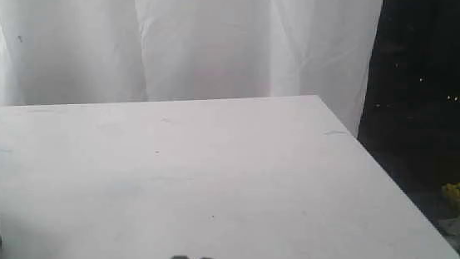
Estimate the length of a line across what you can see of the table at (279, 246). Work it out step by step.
Physical size ≈ 43.3 cm
Opposite edges: (4, 246), (447, 246)
Size in the image = 447 − 4 = 443 px
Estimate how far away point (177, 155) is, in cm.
55.4
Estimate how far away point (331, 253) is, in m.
0.39
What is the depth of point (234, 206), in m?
0.45
